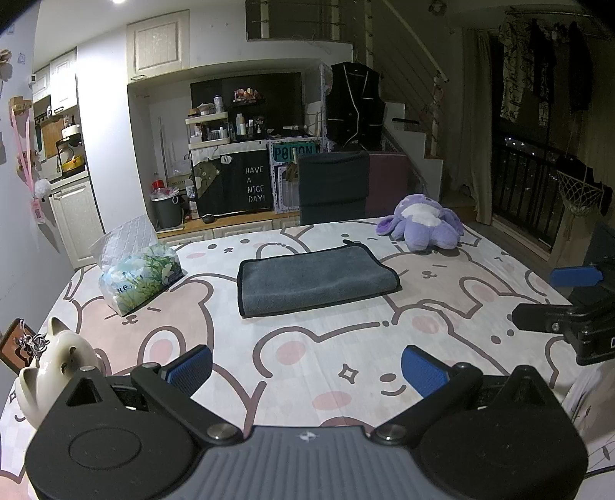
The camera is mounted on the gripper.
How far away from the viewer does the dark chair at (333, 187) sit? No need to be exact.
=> 138 cm
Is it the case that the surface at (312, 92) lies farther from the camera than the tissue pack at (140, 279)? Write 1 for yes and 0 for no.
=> 1
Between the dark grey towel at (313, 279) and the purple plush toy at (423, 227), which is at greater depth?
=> the purple plush toy
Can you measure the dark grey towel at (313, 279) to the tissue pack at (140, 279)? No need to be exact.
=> 35 cm
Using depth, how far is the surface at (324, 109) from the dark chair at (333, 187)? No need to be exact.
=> 94 cm
